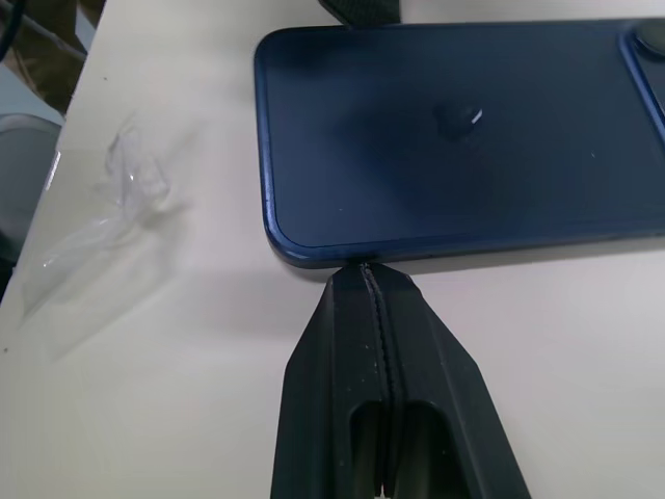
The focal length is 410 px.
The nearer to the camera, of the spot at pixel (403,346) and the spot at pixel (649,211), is the spot at pixel (403,346).
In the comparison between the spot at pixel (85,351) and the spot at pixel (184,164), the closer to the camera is the spot at pixel (85,351).
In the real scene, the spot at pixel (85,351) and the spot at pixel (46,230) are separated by 3.8 cm, point to point.
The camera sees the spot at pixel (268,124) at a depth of 10.9 cm.
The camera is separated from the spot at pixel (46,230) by 11.4 cm.
